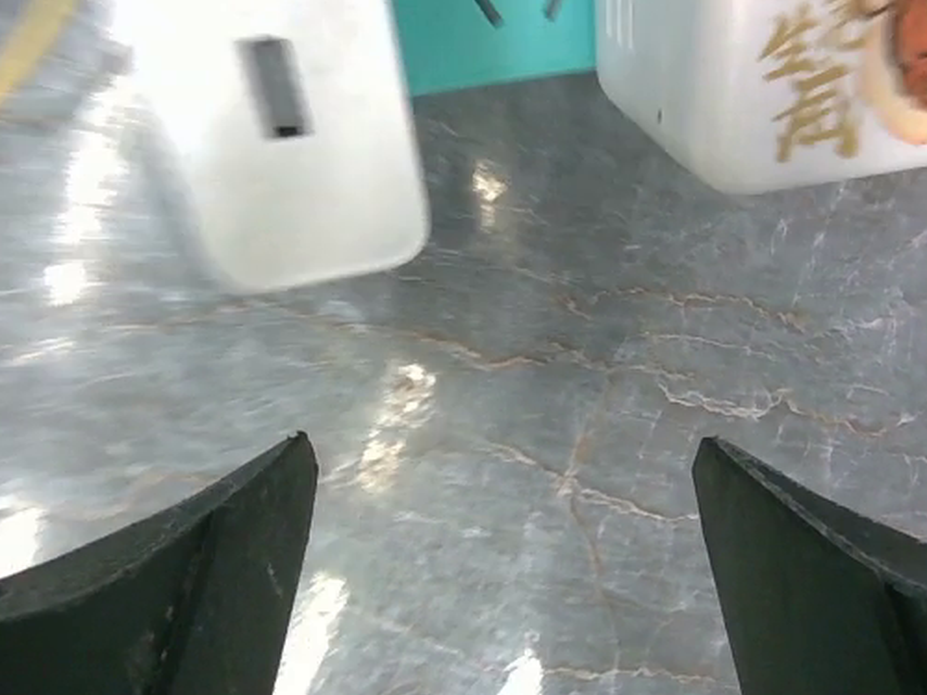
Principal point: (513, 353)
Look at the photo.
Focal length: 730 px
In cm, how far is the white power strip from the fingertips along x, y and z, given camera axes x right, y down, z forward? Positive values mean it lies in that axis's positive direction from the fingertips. [-2.9, -6.0, -6.4]
